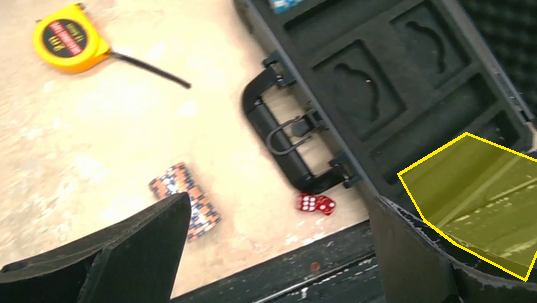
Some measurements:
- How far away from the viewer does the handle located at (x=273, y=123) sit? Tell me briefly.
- Close to 0.354 m.
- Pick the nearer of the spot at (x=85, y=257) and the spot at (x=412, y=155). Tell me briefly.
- The spot at (x=85, y=257).
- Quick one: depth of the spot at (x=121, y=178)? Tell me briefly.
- I'd say 0.349 m.
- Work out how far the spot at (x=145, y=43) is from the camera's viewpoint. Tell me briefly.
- Depth: 0.368 m.
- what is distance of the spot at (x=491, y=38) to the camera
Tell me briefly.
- That's 0.372 m.
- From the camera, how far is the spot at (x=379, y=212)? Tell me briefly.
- Somewhere near 0.126 m.
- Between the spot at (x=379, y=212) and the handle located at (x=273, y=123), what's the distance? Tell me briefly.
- Roughly 0.237 m in a straight line.
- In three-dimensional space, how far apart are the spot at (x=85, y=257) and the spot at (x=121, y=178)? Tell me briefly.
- It's about 0.286 m.
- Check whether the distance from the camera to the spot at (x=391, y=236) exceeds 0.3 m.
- no
